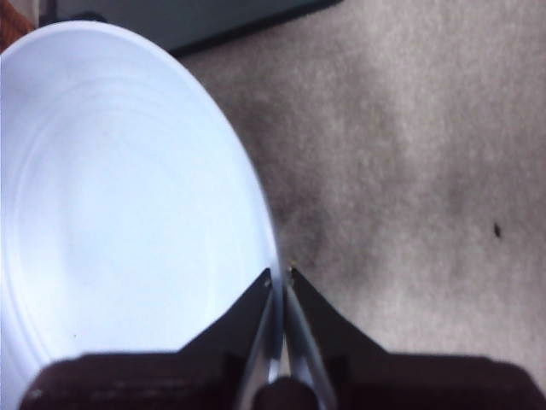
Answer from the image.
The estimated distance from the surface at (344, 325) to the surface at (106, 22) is 0.298 metres.
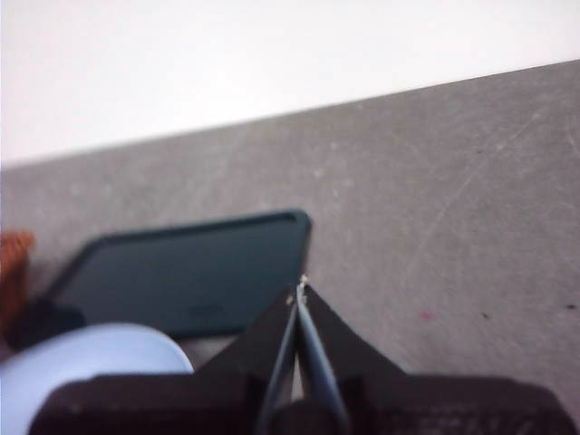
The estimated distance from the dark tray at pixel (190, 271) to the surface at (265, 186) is 0.176 metres.
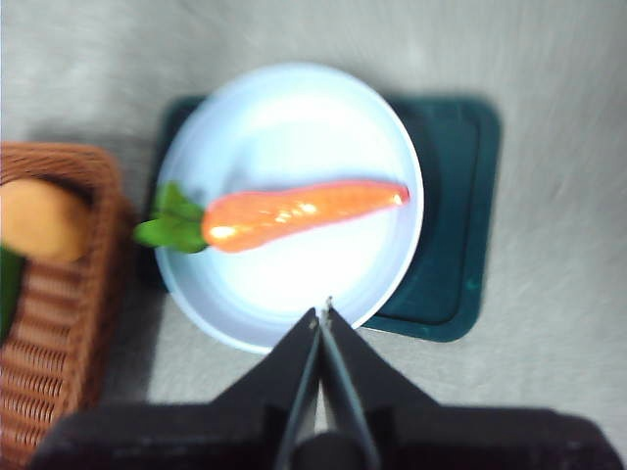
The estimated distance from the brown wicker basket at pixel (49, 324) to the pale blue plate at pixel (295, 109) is 0.270 metres.
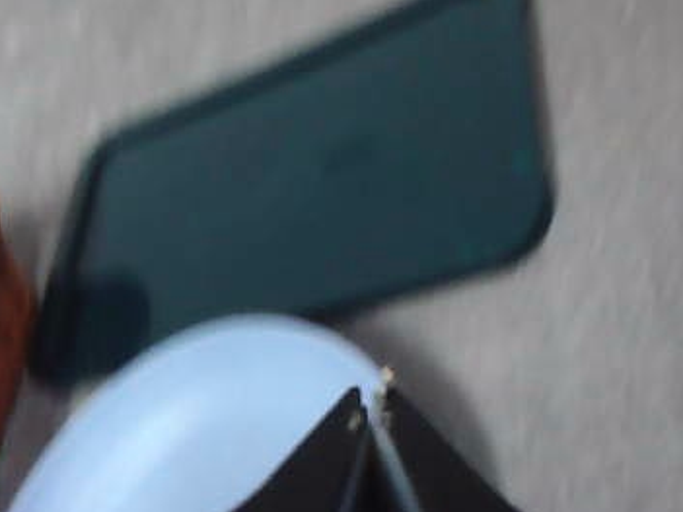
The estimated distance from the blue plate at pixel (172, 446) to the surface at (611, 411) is 0.172 metres.
